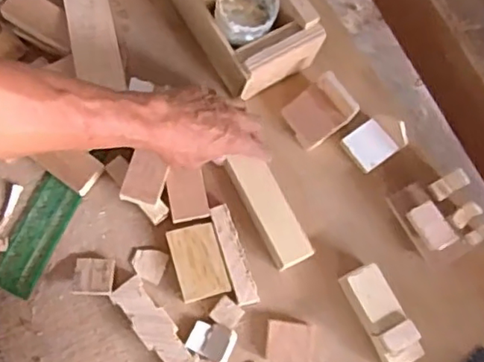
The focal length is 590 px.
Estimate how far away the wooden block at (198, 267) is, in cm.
63.5
